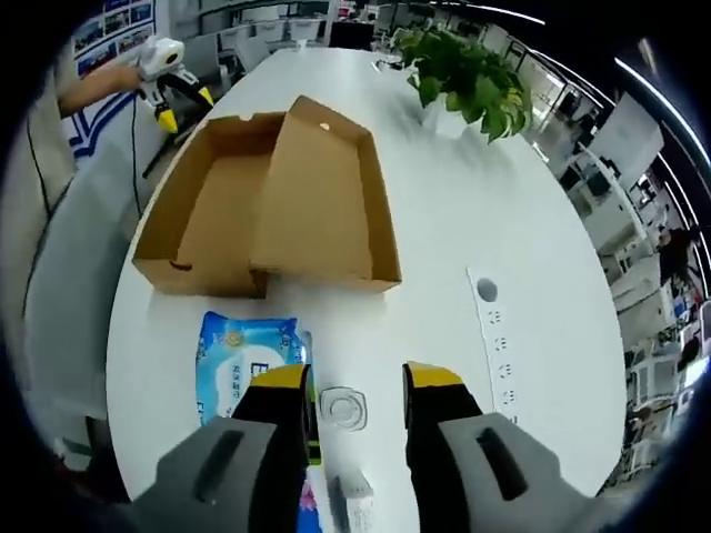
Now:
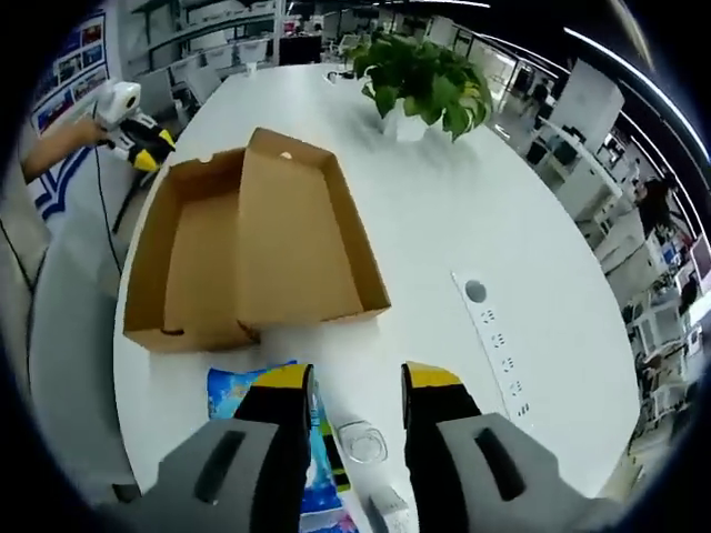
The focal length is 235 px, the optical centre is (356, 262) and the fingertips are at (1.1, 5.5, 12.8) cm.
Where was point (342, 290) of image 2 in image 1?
[357, 256]
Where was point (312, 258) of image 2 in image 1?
[334, 222]
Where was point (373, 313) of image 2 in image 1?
[382, 284]
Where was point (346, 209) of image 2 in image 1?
[374, 184]
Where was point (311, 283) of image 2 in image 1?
[328, 244]
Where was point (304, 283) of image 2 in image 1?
[322, 242]
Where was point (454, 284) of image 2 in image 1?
[468, 279]
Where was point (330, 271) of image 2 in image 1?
[348, 238]
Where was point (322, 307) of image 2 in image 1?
[335, 265]
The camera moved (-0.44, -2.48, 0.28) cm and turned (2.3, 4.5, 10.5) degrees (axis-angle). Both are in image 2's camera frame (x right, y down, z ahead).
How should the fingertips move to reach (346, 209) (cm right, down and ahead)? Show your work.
Match in image 1: (374, 184)
Lens distortion: too large to triangulate
Depth by eye ≈ 33.5 cm
Right of the camera ≈ -1.6 cm
Down from the camera ≈ -7.8 cm
Offset = (right, down, depth) − fingertips = (-1.6, -7.8, 33.5) − (1.1, 5.5, 12.8) = (-2.7, -13.3, 20.7) cm
Would the fingertips close on that exact spot? no
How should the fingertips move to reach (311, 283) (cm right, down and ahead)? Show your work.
Match in image 1: (328, 244)
Lens distortion: small
With the camera's turn undone = (328, 244) rotated by (-2.3, -4.5, -10.5) degrees = (307, 260)
Disparity in y = 260 − 283 = -23 px
Pixels from centre = 260 − 262 = -2 px
Depth = (focal length × move down − pixels from centre × move ahead) / disparity = (235 × (-2.48) − (-2) × 0.28) / (-23) = (-582.8 − (-0.56)) / (-23) = -582.24 / (-23) = 25.3 cm
Right of the camera ≈ -5.0 cm
Down from the camera ≈ 2.3 cm
Offset = (right, down, depth) − fingertips = (-5.0, 2.3, 25.3) − (1.1, 5.5, 12.8) = (-6.1, -3.2, 12.5) cm
Would the fingertips close on that exact spot? no
